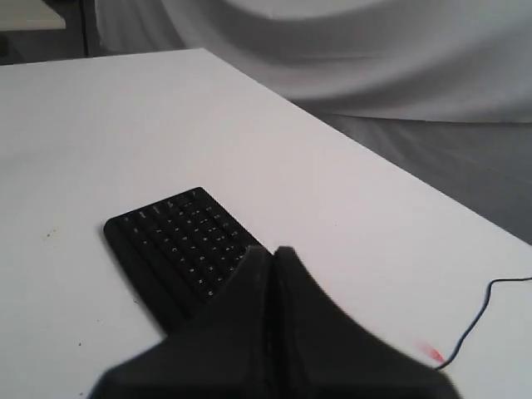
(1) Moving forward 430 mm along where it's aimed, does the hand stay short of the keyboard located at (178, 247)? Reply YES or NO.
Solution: NO
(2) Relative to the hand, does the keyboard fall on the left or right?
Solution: left
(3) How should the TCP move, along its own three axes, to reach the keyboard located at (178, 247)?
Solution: 99 mm to the left, 162 mm down, 318 mm forward
